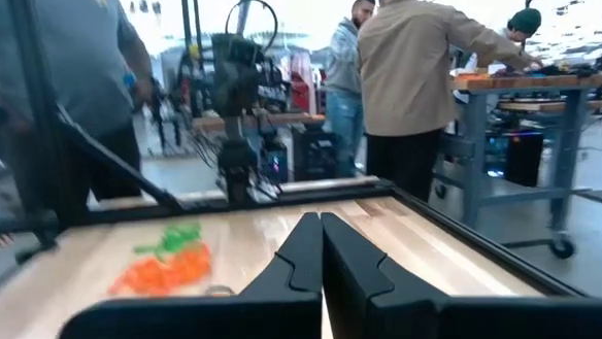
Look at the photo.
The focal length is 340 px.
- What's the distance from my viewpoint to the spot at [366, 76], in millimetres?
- Roughly 1372 millimetres.
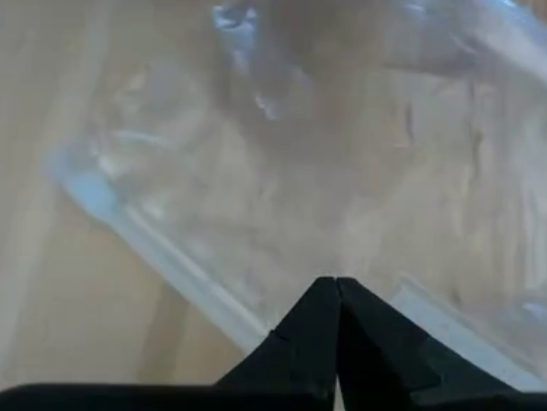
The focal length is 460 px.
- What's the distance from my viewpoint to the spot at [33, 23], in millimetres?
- Roughly 165 millimetres.
